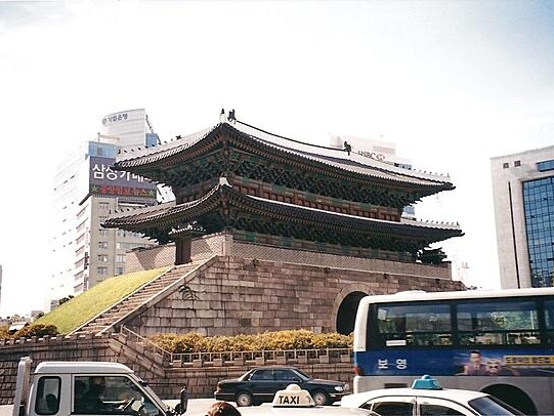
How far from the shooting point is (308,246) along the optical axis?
35.7 m

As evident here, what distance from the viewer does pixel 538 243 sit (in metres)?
65.4

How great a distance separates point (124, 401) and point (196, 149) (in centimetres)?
2546

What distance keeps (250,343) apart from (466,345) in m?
12.2

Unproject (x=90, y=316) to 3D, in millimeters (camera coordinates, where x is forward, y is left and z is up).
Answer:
(27540, 8817, -5110)

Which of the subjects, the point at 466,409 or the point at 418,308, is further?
the point at 418,308

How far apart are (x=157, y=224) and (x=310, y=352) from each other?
1539 centimetres

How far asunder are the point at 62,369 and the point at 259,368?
38.6 ft

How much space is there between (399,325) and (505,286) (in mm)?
57949

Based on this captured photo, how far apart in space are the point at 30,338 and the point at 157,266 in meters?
9.90

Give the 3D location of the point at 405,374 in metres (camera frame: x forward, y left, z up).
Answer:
(13.95, -3.05, -3.97)

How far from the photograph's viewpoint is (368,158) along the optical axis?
153 feet

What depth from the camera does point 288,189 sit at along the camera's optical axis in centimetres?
3632

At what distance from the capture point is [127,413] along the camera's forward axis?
26.1 ft

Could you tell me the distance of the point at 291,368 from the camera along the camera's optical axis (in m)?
19.3

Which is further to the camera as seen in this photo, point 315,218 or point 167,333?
point 315,218

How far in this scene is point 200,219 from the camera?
3306cm

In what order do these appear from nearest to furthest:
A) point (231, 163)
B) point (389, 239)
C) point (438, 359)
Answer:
point (438, 359) < point (231, 163) < point (389, 239)

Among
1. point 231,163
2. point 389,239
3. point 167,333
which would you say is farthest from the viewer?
point 389,239

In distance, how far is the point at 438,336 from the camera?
1404cm

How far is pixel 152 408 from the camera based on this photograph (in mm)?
8213

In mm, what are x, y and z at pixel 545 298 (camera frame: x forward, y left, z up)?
(13087, -5992, -2024)
